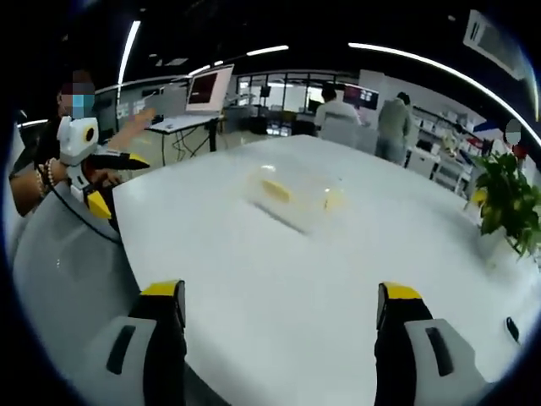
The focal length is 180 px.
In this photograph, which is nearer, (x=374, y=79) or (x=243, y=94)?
(x=374, y=79)

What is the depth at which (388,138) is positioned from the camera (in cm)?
194.8

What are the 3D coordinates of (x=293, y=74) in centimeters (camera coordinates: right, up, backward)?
(52.6, 419.7, -455.5)

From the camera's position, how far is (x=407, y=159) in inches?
87.65

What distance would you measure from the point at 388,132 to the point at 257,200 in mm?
2379

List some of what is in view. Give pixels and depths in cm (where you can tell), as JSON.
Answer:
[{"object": "container", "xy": [296, 191]}, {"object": "worktop", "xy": [279, 271], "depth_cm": 24.8}, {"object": "laptop", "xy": [207, 89], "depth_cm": 67.5}, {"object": "plant", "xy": [507, 203]}]

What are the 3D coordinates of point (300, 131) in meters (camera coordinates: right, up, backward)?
(0.659, 2.104, -4.732)

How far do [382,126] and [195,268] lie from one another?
2651 millimetres

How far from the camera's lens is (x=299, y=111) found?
4937 millimetres

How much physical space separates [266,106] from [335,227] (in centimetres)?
541.8

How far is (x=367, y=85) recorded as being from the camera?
13.187ft

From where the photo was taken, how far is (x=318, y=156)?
75.5 cm

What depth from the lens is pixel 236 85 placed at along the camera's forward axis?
506.2cm

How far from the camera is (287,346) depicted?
15.4 centimetres

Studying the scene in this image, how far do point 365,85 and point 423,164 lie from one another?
142.84 inches

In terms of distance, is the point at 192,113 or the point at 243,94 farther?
the point at 243,94

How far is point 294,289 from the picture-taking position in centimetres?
22.3

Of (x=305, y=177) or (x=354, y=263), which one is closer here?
(x=354, y=263)
